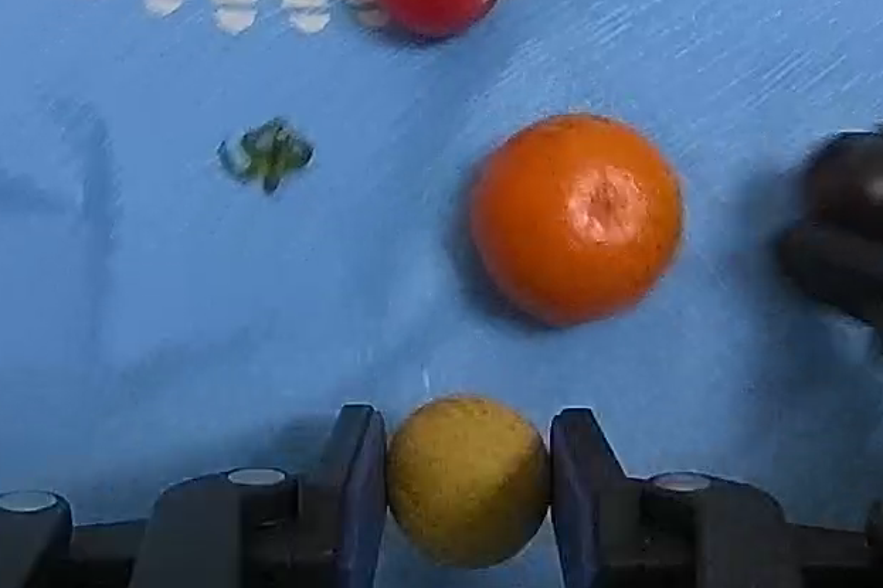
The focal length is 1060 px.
When the small yellow-brown round fruit located at (465, 478) is moved over to the dark fruit located at (859, 189), does it end up farther from the camera or closer to it? Answer in JSON.

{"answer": "farther"}

Is the orange located at (576, 217) too wide to be grasped by fingers that can open only to 2 cm? Answer in JSON.

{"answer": true}

In terms of the image's left and right, which way does the orange located at (576, 217) go to reach the small green leafy scrap? Answer in JSON.

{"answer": "left"}

The orange located at (576, 217) won't move. To reach it, does the small yellow-brown round fruit located at (465, 478) go up or down in the image? Answer in JSON.

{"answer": "up"}

hey, in this photo is the small green leafy scrap on the left or right side of the small yellow-brown round fruit located at (465, 478)? Answer in JSON.

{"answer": "left"}

In comparison to the small yellow-brown round fruit located at (465, 478), how is the orange located at (576, 217) placed relative to the camera: farther or closer? Answer in JSON.

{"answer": "farther"}

Across the image, toward the small green leafy scrap, which way does the dark fruit located at (859, 189) need to go? Left or right? Answer in JSON.

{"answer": "left"}

Is the small yellow-brown round fruit located at (465, 478) a place that the small green leafy scrap reaches by moving closer to the camera or farther from the camera? Answer in JSON.

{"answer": "closer"}

